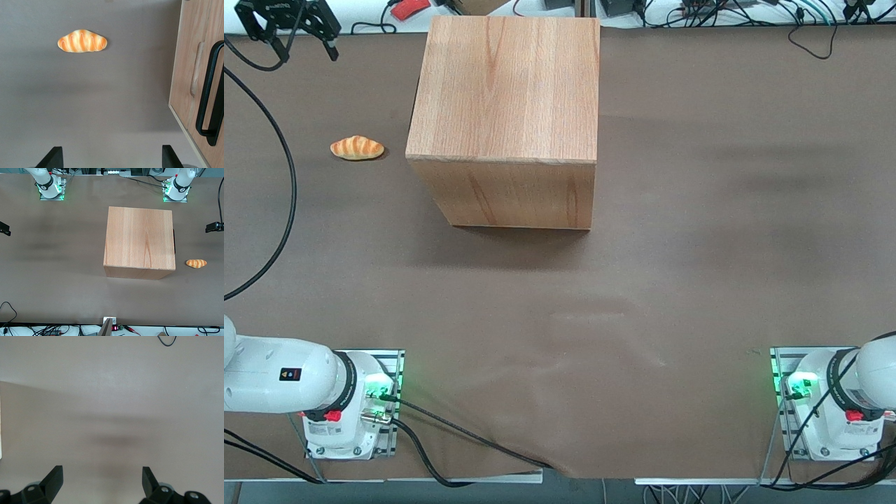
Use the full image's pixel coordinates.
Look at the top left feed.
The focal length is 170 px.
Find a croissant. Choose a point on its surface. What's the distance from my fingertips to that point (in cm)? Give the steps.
Where the fingertips would meet: at (111, 140), depth ≈ 16.3 cm
Croissant: at (82, 41), depth ≈ 46.0 cm
Forward = object depth − fingertip depth = 46.0 − 16.3 = 29.7 cm
Right of the fingertips ≈ -10.1 cm
Down from the fingertips ≈ -17.5 cm
Straight-line distance = √(forward² + right² + down²) = √(29.7² + (-10.1)² + (-17.5)²) = 35.9 cm
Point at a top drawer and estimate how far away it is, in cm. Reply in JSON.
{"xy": [210, 66], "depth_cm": 26.0}
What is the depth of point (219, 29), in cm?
29.2
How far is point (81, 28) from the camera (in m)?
0.482
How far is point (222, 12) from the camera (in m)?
0.283
